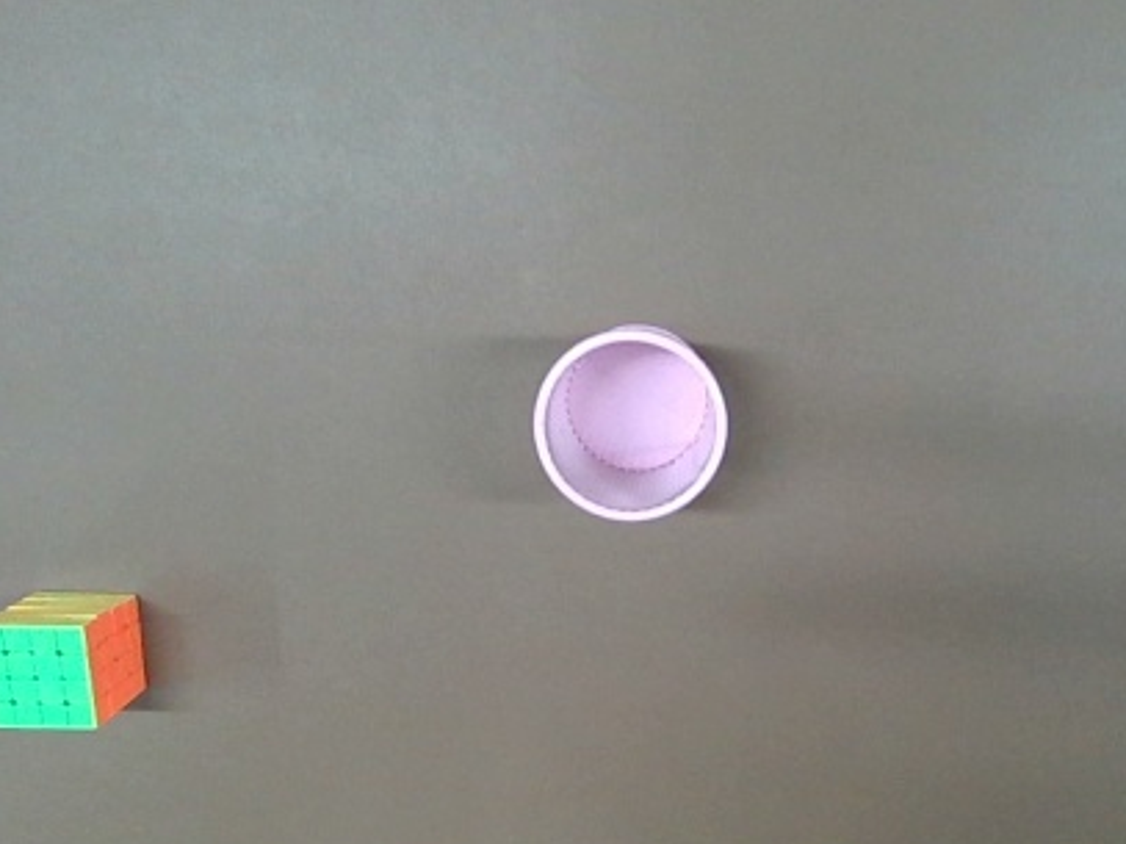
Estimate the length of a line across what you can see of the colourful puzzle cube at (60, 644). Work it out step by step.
True size: about 7.8 cm
Endpoints: (60, 593), (60, 729)
Size in the image = 729 - 593 = 136 px
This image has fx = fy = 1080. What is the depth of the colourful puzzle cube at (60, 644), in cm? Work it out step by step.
Distance = focal length * true size / size in the image = 1080 * 7.8 / 136 = 61.9 cm
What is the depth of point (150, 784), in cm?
64.8
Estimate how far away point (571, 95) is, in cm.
55.2
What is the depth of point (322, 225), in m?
0.568
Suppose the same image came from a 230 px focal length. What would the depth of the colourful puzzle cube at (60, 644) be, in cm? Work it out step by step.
Distance = focal length * true size / size in the image = 230 * 7.8 / 136 = 13.2 cm
